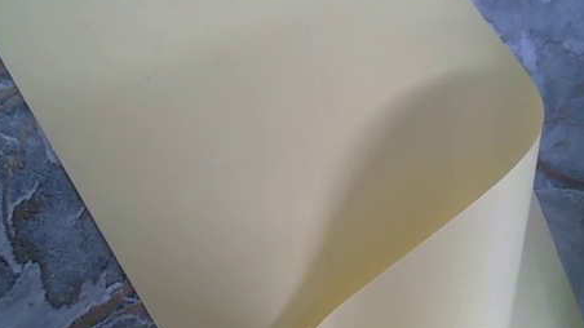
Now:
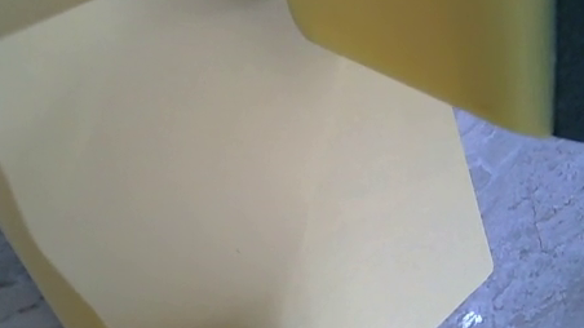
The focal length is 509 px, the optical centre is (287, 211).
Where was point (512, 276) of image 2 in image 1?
out of view
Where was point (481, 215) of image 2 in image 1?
out of view
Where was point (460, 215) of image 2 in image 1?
out of view
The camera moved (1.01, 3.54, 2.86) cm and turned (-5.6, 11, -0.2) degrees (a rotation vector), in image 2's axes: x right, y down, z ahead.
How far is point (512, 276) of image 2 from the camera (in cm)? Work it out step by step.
Same point in image 1: out of view, so can't triangulate
Estimated depth ≈ 14.2 cm
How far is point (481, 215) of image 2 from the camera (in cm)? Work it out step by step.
Same point in image 1: out of view, so can't triangulate
Estimated depth ≈ 13.1 cm
